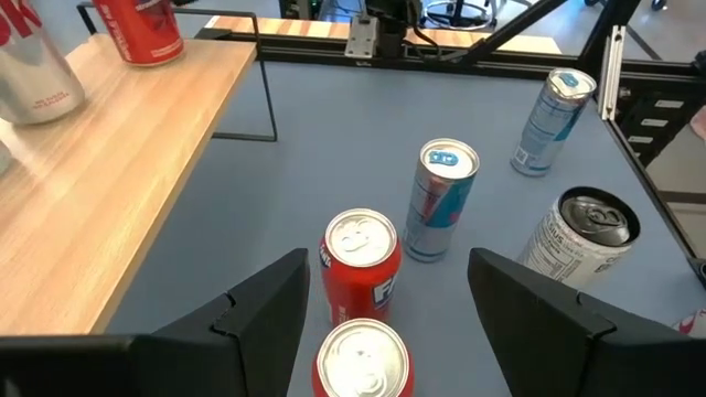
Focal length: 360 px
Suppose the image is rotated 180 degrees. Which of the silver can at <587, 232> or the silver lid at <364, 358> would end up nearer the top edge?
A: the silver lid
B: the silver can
A: the silver lid
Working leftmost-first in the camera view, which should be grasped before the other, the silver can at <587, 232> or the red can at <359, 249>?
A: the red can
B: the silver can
A: the red can
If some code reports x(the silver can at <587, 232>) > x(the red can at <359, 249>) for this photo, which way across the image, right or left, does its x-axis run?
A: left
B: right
B: right
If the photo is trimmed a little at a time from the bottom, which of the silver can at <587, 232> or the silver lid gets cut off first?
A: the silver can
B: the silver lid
B: the silver lid
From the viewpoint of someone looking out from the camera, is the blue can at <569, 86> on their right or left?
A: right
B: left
A: right
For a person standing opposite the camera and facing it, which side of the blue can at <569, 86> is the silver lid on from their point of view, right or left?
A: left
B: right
B: right
